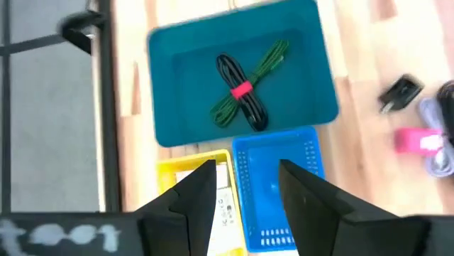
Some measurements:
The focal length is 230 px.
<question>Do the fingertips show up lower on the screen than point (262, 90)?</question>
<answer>yes</answer>
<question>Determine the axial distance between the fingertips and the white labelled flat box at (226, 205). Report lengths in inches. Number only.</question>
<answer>6.9</answer>
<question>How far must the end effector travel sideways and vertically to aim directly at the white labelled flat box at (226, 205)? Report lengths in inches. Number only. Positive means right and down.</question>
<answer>[-0.5, 6.2]</answer>
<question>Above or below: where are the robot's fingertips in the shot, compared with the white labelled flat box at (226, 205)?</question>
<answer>above</answer>
